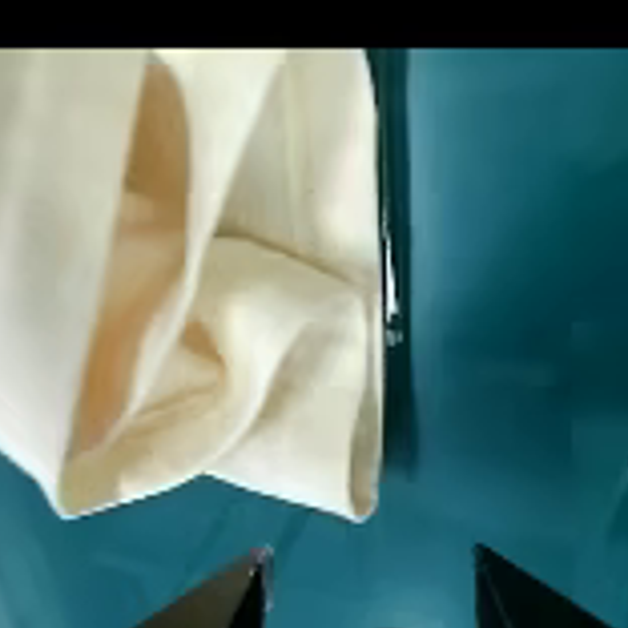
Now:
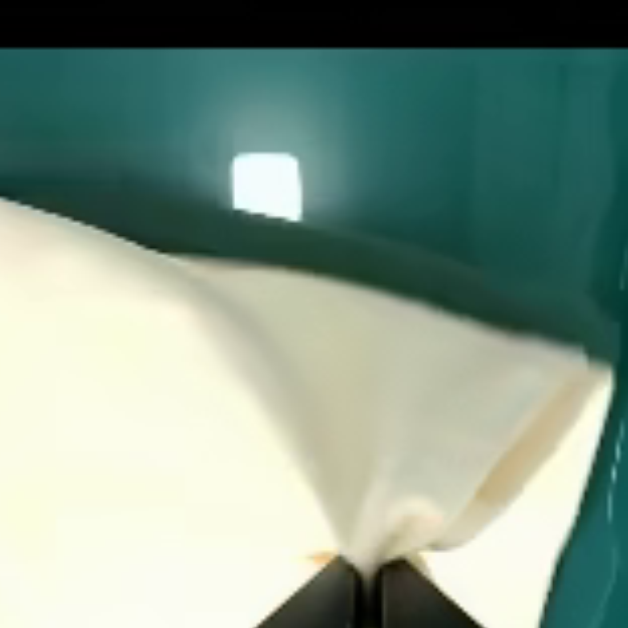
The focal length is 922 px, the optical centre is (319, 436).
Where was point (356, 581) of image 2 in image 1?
on the gripper
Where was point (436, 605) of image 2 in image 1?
on the gripper
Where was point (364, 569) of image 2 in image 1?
on the gripper
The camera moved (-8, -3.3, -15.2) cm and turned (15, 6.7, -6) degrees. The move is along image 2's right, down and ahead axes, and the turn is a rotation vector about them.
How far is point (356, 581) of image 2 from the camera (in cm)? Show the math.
Same point in image 1: it moves with the camera, so can't triangulate
Depth by eye ≈ 15.0 cm
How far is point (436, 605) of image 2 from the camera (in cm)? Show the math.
Same point in image 1: it moves with the camera, so can't triangulate
Depth by eye ≈ 13.8 cm
